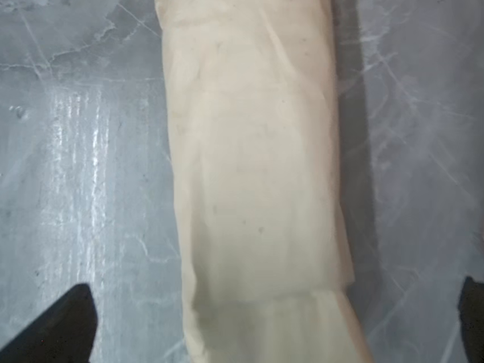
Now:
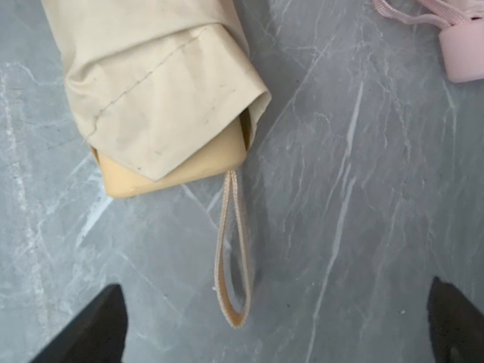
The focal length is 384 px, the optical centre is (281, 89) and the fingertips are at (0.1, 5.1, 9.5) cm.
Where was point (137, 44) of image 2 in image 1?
[260, 299]
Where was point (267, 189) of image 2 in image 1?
out of view
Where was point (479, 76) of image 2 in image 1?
out of view
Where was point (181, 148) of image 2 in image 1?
out of view
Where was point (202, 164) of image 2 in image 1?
out of view
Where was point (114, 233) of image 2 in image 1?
out of view
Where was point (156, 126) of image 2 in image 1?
out of view
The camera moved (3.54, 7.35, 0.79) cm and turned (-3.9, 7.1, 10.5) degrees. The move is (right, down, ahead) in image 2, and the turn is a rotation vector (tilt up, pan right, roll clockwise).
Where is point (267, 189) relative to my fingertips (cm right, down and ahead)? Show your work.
Same point in image 1: out of view, so can't triangulate
Estimated depth: about 17.0 cm
Right of the camera: about -0.6 cm
Down from the camera: about 4.1 cm
From the fingertips = (right, down, depth) - fingertips = (-0.6, 4.1, 17.0) - (0.1, 5.1, 9.5) = (-0.7, -1.0, 7.5) cm
Would closing now pinch that exact spot? no
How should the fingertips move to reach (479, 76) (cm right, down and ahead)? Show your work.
Same point in image 1: out of view, so can't triangulate
Estimated depth: about 16.5 cm
Right of the camera = (x - centre x) * depth / focal length = (479 - 281) * 16.5 / 384 = 8.5 cm
Down from the camera = (y - centre y) * depth / focal length = (76 - 89) * 16.5 / 384 = -0.6 cm
From the fingertips = (right, down, depth) - fingertips = (8.5, -0.6, 16.5) - (0.1, 5.1, 9.5) = (8.4, -5.7, 7.0) cm
Would closing now pinch that exact spot? no
